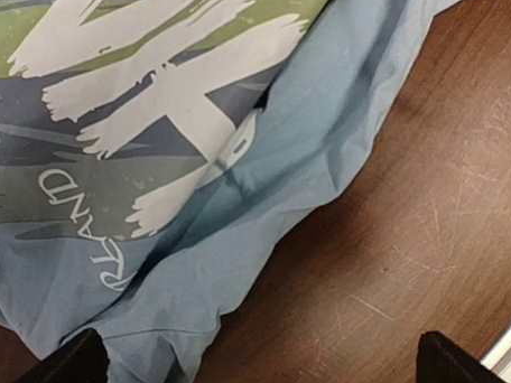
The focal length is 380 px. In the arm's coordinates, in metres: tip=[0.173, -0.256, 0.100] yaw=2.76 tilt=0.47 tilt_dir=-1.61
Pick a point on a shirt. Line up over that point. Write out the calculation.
Shirt: pixel (337, 106)
Where the gripper would land: (292, 270)
Error right in the image ≈ 0.022 m
Error up in the image ≈ 0.080 m
Image right, in the arm's axes = (cos(yaw), sin(yaw)) = (cos(2.76), sin(2.76)) = (-0.928, 0.372)
Image up, in the arm's axes = (-sin(yaw), cos(yaw)) = (-0.372, -0.928)
Move = error right × image right + error up × image up = 0.022 × (-0.928, 0.372) + 0.080 × (-0.372, -0.928) = (-0.050, -0.066) m
Goal = tip + move = (0.173, -0.256) + (-0.050, -0.066) = (0.123, -0.322) m
Distance to move = √((-0.050)² + (-0.066)²) = 0.083 m
Lined up before moving (within 0.02 m)? 0.083 ≥ 0.02, so no
